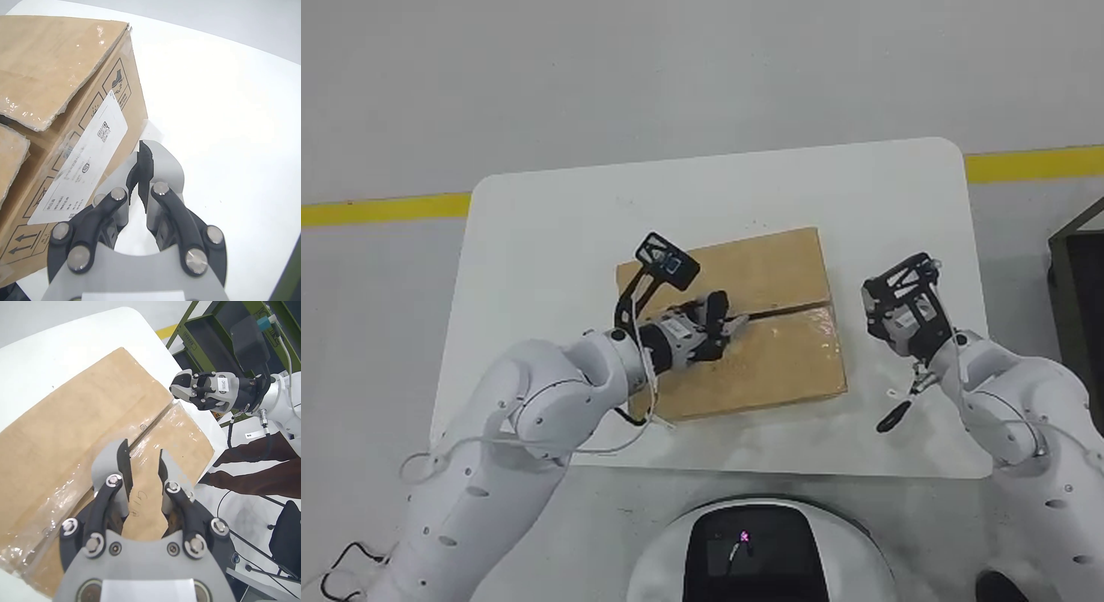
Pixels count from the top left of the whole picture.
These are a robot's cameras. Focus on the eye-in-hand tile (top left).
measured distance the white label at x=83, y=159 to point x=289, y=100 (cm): 34
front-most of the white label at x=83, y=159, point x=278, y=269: white label at x=83, y=159
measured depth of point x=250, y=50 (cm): 31
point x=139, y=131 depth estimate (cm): 25
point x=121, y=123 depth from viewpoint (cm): 19
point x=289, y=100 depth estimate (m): 0.27
